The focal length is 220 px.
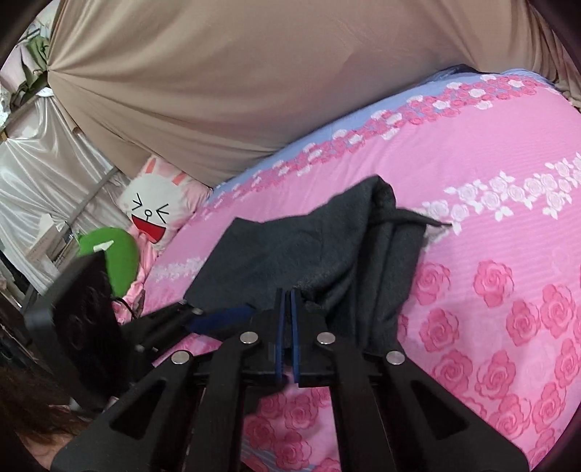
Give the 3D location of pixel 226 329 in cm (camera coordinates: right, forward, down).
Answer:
(-5.4, 17.4, 7.8)

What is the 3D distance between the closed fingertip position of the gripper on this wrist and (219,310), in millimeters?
73

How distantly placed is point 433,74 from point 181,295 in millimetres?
790

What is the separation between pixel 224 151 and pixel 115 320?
0.687 meters

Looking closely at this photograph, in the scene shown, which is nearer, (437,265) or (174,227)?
(437,265)

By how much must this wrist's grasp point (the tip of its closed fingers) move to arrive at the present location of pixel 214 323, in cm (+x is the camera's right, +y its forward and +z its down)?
(-6.3, 3.7, 3.3)

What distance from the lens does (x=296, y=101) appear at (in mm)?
470

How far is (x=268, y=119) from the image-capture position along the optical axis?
0.537 metres

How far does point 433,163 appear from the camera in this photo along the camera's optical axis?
229 millimetres

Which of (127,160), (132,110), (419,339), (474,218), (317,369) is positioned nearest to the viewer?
(317,369)

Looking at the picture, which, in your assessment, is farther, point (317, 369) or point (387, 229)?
point (387, 229)

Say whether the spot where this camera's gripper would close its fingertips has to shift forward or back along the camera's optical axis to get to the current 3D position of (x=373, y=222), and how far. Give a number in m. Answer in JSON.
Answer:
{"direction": "forward", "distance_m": 0.041}

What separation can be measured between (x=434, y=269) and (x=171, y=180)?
961mm

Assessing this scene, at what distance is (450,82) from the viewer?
301 millimetres

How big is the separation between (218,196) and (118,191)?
55.4 centimetres

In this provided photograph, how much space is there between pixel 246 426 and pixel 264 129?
2.127 feet

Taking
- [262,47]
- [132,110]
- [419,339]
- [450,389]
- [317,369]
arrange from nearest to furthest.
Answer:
1. [317,369]
2. [450,389]
3. [419,339]
4. [262,47]
5. [132,110]

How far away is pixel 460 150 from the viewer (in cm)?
21.0

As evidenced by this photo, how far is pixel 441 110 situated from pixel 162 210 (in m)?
0.966

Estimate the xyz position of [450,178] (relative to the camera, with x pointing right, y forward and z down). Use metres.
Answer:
(0.178, 0.198, -0.066)

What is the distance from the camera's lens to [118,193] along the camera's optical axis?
0.825 metres

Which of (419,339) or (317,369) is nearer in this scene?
(317,369)

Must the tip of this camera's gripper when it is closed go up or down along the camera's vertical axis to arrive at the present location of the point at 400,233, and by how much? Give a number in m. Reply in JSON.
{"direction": "up", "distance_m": 0.040}

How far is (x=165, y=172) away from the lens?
82.6 cm

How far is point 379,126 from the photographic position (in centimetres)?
38.0

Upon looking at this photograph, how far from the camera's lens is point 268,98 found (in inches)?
18.45

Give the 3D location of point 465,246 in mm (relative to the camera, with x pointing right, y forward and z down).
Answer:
(147, 147, 8)
